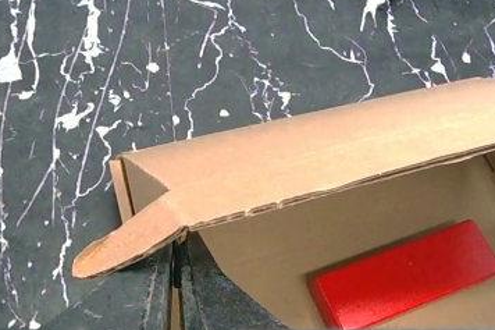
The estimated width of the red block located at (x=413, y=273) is 3 cm.
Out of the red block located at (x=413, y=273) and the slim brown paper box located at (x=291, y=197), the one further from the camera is the red block.
